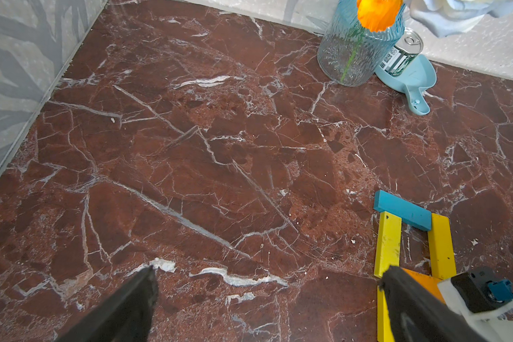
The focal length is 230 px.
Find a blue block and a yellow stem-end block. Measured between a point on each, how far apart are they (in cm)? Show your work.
Blue block: pixel (416, 216), depth ≈ 35.9 cm
Yellow stem-end block: pixel (385, 340), depth ≈ 28.1 cm
Offset across the image ≈ 15.2 cm
Depth offset = 35.9 - 28.1 = 7.8 cm
Total distance = √(offset across the image² + depth offset²) = √(15.2² + 7.8²) = 17.1 cm
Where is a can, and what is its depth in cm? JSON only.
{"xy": [407, 48], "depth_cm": 44.9}
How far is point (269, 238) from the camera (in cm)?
31.8
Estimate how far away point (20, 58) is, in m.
0.345
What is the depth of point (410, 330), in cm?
7.9
